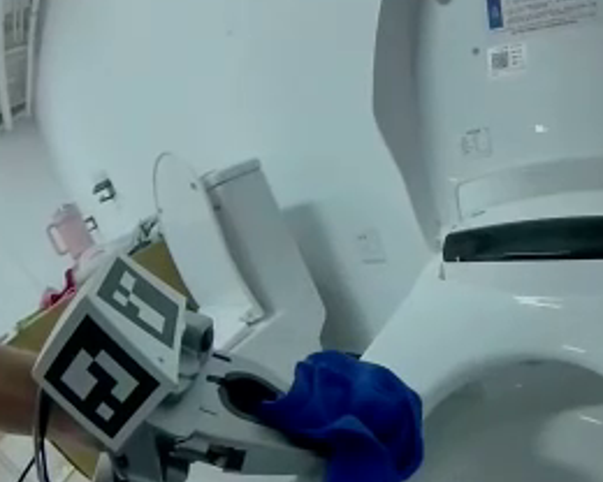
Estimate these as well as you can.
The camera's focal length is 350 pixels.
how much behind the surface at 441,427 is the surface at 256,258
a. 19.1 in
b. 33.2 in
a
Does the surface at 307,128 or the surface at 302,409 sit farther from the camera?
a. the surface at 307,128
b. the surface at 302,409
a
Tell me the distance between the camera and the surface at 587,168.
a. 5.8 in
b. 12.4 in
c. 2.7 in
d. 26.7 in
b
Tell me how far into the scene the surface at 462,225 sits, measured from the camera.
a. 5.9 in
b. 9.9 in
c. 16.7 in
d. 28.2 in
c
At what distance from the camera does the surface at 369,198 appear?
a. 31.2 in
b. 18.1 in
a
